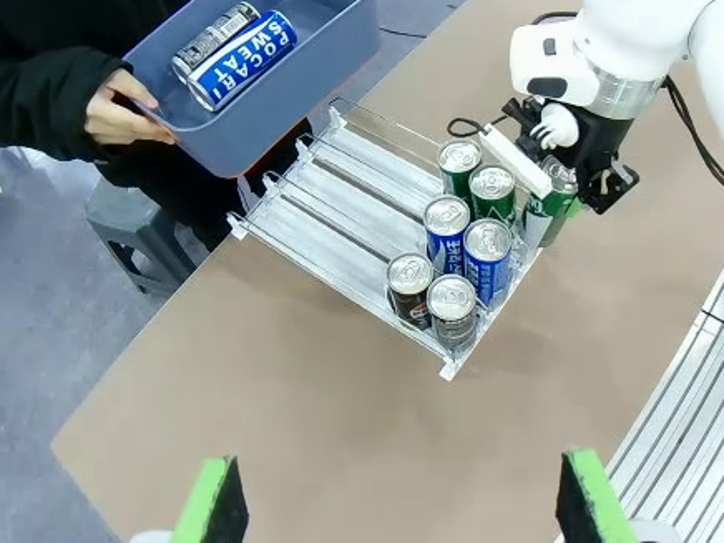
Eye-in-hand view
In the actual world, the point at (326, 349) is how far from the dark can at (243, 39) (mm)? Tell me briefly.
Around 391 mm, point to point.
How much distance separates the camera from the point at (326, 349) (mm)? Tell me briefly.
Looks like 752 mm.
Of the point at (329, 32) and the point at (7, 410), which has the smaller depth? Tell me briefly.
Should be the point at (329, 32).
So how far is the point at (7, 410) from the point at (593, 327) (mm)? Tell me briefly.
Around 1923 mm, point to point.
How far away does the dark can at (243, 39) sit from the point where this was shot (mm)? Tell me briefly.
Approximately 641 mm.
